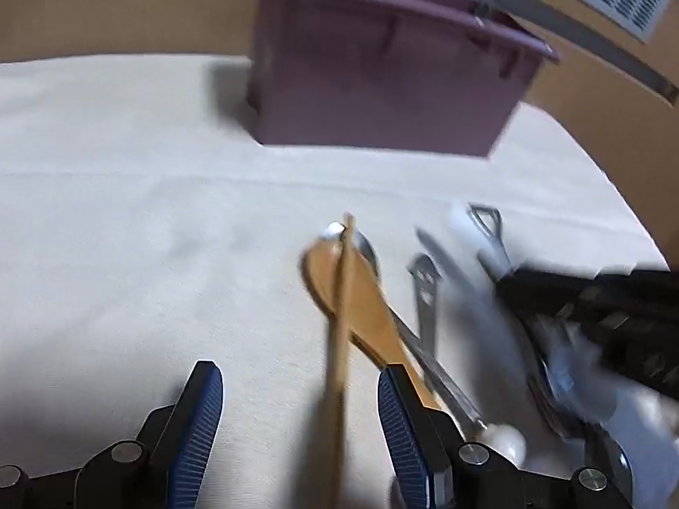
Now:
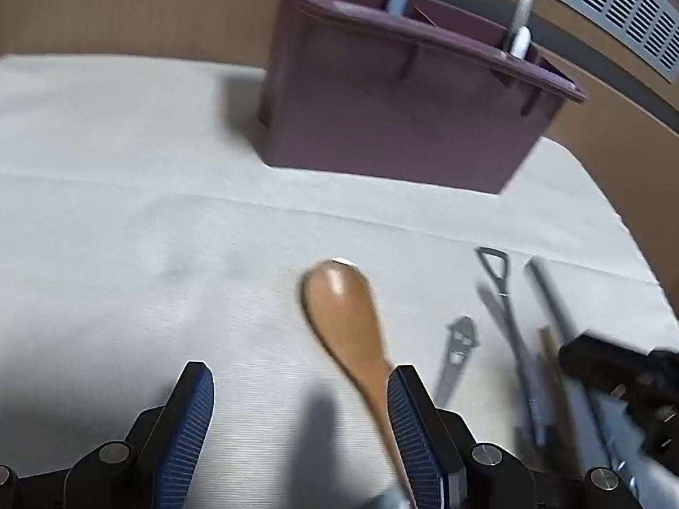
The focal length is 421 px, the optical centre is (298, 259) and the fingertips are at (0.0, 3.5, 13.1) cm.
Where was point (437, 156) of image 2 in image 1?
[424, 124]
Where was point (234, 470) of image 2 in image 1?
[246, 448]
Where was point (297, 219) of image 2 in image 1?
[294, 192]
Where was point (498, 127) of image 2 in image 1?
[479, 90]
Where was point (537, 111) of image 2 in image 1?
[516, 74]
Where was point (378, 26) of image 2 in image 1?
[358, 0]
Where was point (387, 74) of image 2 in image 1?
[369, 47]
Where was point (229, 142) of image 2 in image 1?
[221, 125]
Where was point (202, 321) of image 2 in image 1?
[211, 292]
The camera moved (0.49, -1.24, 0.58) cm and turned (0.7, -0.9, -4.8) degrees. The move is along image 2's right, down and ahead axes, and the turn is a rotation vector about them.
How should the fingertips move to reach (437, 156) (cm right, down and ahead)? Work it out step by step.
Match in image 1: (424, 124)
Lens distortion: too large to triangulate
Estimated depth ≈ 24.7 cm
Right of the camera ≈ 8.7 cm
Down from the camera ≈ -6.4 cm
From the fingertips = (right, down, depth) - fingertips = (8.7, -6.4, 24.7) - (0.0, 3.5, 13.1) = (8.7, -9.9, 11.6) cm
Between the fingers? no
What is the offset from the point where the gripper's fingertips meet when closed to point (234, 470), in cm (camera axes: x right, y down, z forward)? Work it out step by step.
Match in image 1: (246, 448)
Lens distortion: too large to triangulate
Estimated depth ≈ 13.2 cm
Right of the camera ≈ -2.2 cm
Down from the camera ≈ 7.3 cm
From the fingertips = (right, down, depth) - fingertips = (-2.2, 7.3, 13.2) - (0.0, 3.5, 13.1) = (-2.2, 3.8, 0.1) cm
Between the fingers? no
